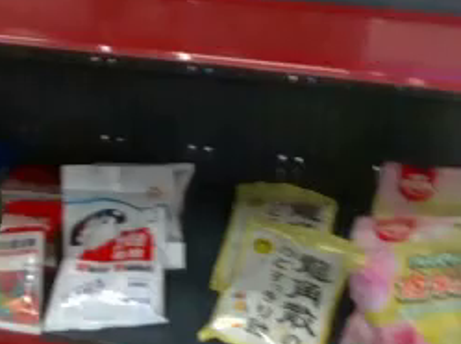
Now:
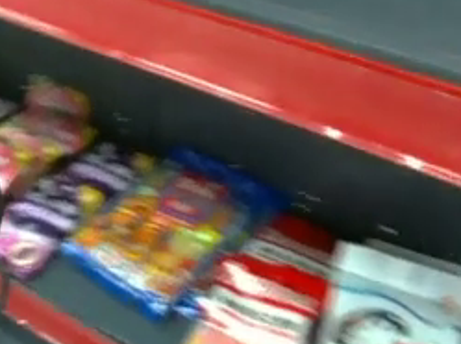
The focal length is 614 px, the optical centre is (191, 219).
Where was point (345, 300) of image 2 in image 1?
[72, 210]
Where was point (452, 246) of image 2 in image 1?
[155, 150]
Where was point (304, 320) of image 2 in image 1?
[40, 235]
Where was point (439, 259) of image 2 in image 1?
[149, 163]
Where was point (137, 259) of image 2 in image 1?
out of view
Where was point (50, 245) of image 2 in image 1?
out of view
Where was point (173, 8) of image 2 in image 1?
out of view
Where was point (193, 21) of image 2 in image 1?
out of view
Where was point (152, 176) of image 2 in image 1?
out of view
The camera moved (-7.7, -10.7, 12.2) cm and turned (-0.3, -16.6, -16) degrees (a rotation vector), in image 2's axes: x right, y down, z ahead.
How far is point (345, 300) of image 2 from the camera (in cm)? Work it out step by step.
Match in image 1: (72, 210)
Lens distortion: small
Without the rotation = (72, 210) rotated by (0.3, 16.6, 16) degrees = (257, 200)
Disparity in y = 200 − 300 = -100 px
Pixels from centre = 200 − 219 = -19 px
Depth = (focal length × move down − pixels from centre × move ahead) ÷ disparity = (614 × (-10.7) − (-19) × 12.2) ÷ (-100) = (-6569.8 − (-231.8)) ÷ (-100) = -6338 ÷ (-100) = 63.4 cm
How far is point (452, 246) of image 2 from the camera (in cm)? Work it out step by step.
Match in image 1: (155, 150)
Lens distortion: small
Without the rotation = (155, 150) rotated by (0.3, 16.6, 16) degrees = (355, 163)
Disparity in x = 355 − 452 = -97 px
Pixels from centre = 355 − 191 = 164 px
Depth = (focal length × move right − pixels from centre × move ahead) ÷ disparity = (614 × (-7.7) − 164 × 12.2) ÷ (-97) = (-4727.8 − 2000.8) ÷ (-97) = -6728.6 ÷ (-97) = 69.4 cm
